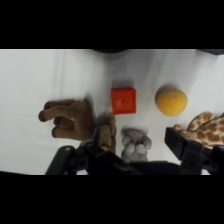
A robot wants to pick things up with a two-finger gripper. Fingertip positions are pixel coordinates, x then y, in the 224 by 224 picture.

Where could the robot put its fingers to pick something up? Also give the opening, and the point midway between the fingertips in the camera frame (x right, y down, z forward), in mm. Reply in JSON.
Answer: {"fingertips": [[160, 116], [180, 85]], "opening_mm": 90, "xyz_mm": [146, -30, 306]}

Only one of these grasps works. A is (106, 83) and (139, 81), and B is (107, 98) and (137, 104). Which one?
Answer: B

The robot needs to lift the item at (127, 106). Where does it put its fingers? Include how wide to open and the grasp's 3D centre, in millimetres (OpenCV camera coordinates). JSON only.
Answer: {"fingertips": [[107, 101], [138, 99]], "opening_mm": 79, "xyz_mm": [27, -34, 309]}

